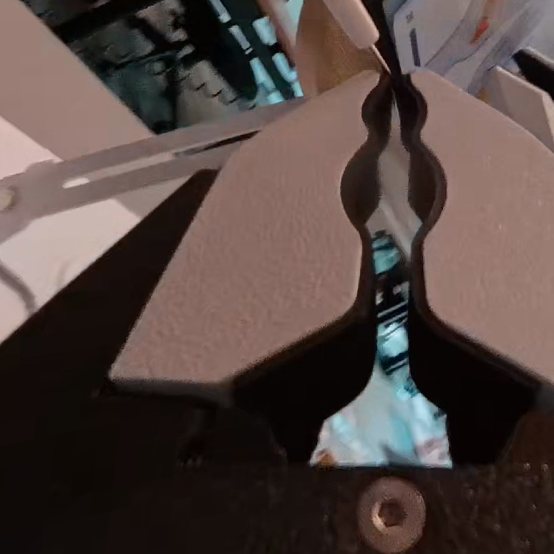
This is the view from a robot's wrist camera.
What's the distance between point column 147, row 247 and point column 208, row 94? (Unit: m) Just the number.

3.708

Judging by depth only, is point column 84, row 386 nearer to the viewer than point column 275, row 153?

Yes.

Are the camera and point column 147, row 247 separated by more than 0.2 m?

No.

From the camera, how far is point column 225, row 454? (Unit: m) Just the number.

0.065

